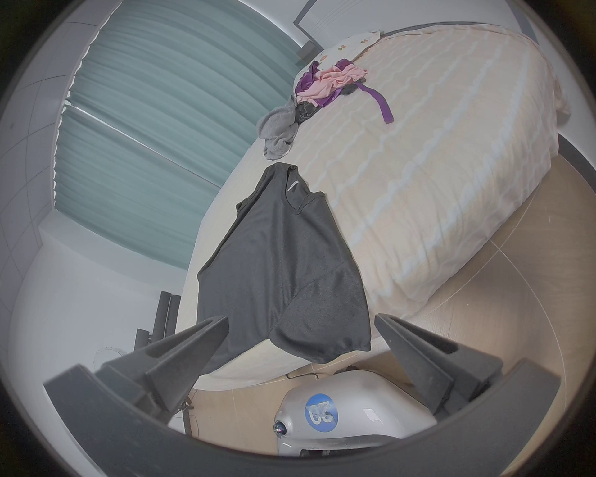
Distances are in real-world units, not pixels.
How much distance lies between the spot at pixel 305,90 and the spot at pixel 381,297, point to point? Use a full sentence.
The 3D distance between the spot at pixel 305,90 and the spot at pixel 381,297 comes to 0.681 meters.
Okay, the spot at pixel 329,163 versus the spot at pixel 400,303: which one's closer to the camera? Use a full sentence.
Comparing how far the spot at pixel 329,163 and the spot at pixel 400,303 are from the camera, the nearer is the spot at pixel 400,303.
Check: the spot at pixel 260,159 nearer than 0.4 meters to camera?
No
